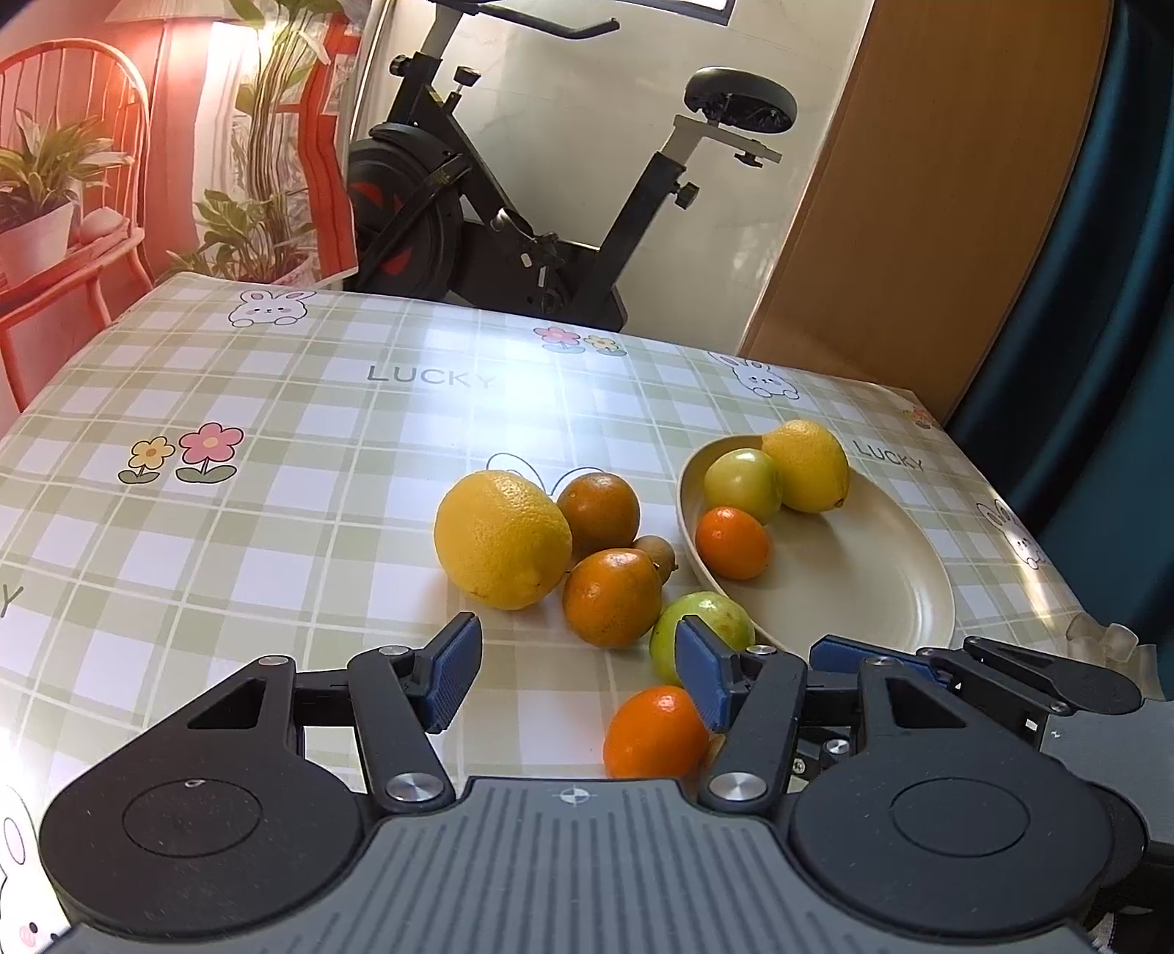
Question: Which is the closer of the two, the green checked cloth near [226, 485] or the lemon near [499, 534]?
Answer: the lemon

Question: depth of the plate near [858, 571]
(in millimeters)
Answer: 313 millimeters

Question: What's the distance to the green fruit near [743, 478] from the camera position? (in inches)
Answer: 11.5 inches

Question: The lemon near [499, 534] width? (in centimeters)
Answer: 5.9 centimeters

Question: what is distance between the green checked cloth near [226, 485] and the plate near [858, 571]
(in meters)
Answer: 0.374 meters

